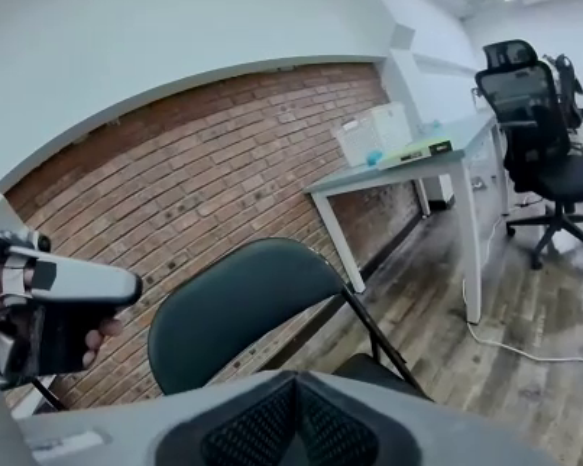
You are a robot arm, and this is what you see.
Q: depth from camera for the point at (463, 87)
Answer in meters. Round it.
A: 3.04 m or so.
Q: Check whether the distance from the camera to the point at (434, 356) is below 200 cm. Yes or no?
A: Yes
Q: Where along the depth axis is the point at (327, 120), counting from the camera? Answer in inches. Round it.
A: Its depth is about 51 in.
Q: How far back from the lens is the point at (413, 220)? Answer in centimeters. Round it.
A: It's roughly 176 cm from the lens.
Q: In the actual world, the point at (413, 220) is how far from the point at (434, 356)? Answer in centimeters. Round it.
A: The distance is about 131 cm.
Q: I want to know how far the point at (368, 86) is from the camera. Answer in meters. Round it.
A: Close to 1.54 m.
